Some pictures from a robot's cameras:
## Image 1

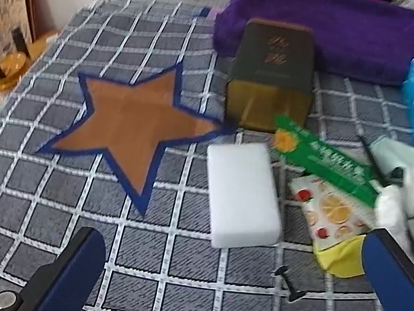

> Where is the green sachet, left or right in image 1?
right
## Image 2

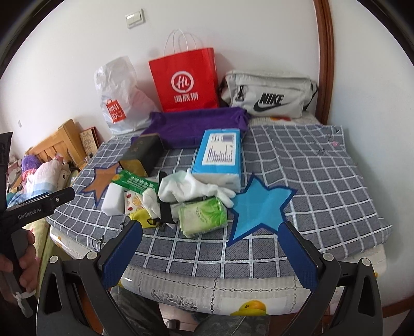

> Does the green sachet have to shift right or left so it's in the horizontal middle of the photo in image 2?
right
